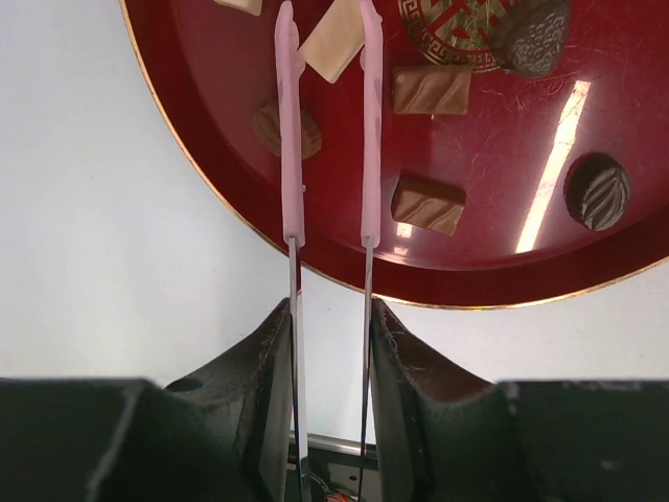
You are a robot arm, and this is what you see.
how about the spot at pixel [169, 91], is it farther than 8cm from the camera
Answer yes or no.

Yes.

